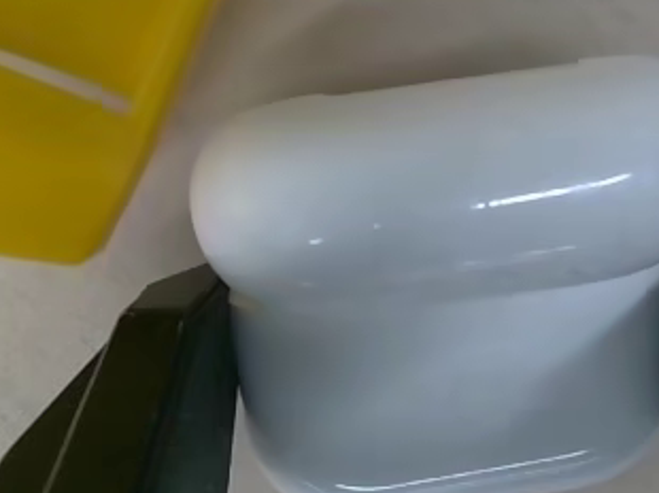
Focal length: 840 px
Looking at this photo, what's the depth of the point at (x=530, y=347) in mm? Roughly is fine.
around 86 mm
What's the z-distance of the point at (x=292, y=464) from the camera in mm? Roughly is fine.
around 93 mm
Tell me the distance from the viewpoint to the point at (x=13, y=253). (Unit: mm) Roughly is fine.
around 71 mm
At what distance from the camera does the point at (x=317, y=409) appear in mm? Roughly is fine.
around 89 mm
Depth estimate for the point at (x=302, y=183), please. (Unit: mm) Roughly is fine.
around 77 mm
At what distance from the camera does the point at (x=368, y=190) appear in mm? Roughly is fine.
around 77 mm
